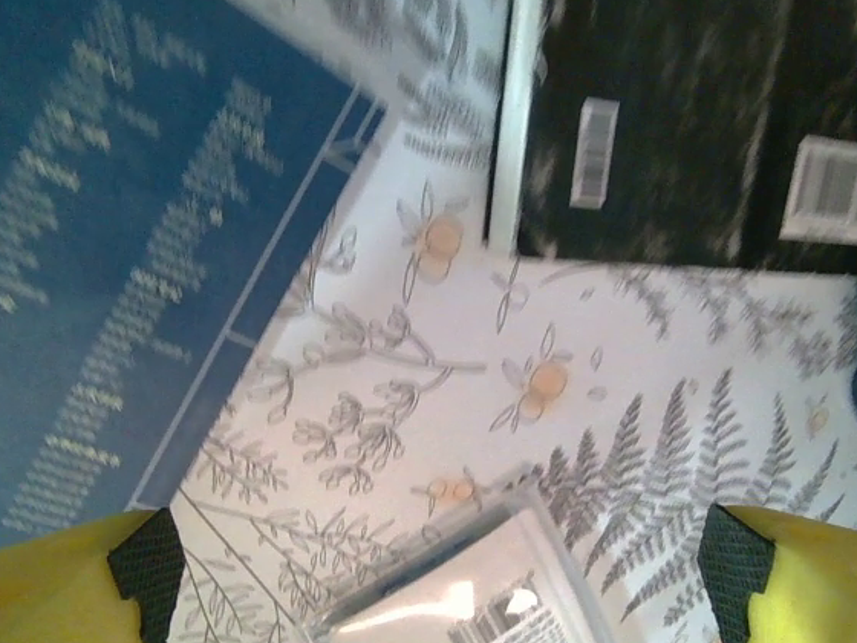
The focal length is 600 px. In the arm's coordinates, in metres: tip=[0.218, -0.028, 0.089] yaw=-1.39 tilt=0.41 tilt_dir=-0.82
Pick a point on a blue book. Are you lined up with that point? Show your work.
Blue book: at (87, 225)
Where the gripper would land: (341, 381)
Gap right in the picture: about -0.055 m
Gap up in the picture: about 0.046 m
Picture right, in the arm's axes = (cos(yaw), sin(yaw)) = (cos(-1.39), sin(-1.39)) = (0.180, -0.984)
Picture up, in the arm's axes = (-sin(yaw), cos(yaw)) = (0.984, 0.180)
Move = gap right * picture right + gap up * picture up = -0.055 * (0.180, -0.984) + 0.046 * (0.984, 0.180) = (0.035, 0.062) m
New position = tip + move = (0.218, -0.028) + (0.035, 0.062) = (0.253, 0.034) m
Distance to move = sqrt(0.035^2 + 0.062^2) = 0.071 m
Lined up (within 0.02 m)? 0.071 >= 0.02, so no
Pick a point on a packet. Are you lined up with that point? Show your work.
Packet: at (485, 616)
Where the gripper would land: (341, 381)
Gap right in the picture: about 0.044 m
Gap up in the picture: about -0.089 m
Picture right, in the arm's axes = (cos(yaw), sin(yaw)) = (cos(-1.39), sin(-1.39)) = (0.180, -0.984)
Picture up, in the arm's axes = (-sin(yaw), cos(yaw)) = (0.984, 0.180)
Move = gap right * picture right + gap up * picture up = 0.044 * (0.180, -0.984) + (-0.089) * (0.984, 0.180) = (-0.080, -0.059) m
New position = tip + move = (0.218, -0.028) + (-0.080, -0.059) = (0.138, -0.087) m
Distance to move = sqrt((-0.080)^2 + (-0.059)^2) = 0.099 m
Lined up (within 0.02 m)? 0.099 >= 0.02, so no
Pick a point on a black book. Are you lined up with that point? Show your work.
Black book: at (700, 103)
Where the gripper would land: (341, 381)
Gap right in the picture: about 0.098 m
Gap up in the picture: about 0.073 m
Picture right, in the arm's axes = (cos(yaw), sin(yaw)) = (cos(-1.39), sin(-1.39)) = (0.180, -0.984)
Picture up, in the arm's axes = (-sin(yaw), cos(yaw)) = (0.984, 0.180)
Move = gap right * picture right + gap up * picture up = 0.098 * (0.180, -0.984) + 0.073 * (0.984, 0.180) = (0.089, -0.083) m
New position = tip + move = (0.218, -0.028) + (0.089, -0.083) = (0.307, -0.111) m
Distance to move = sqrt(0.089^2 + (-0.083)^2) = 0.122 m
Lined up (within 0.02 m)? 0.122 >= 0.02, so no
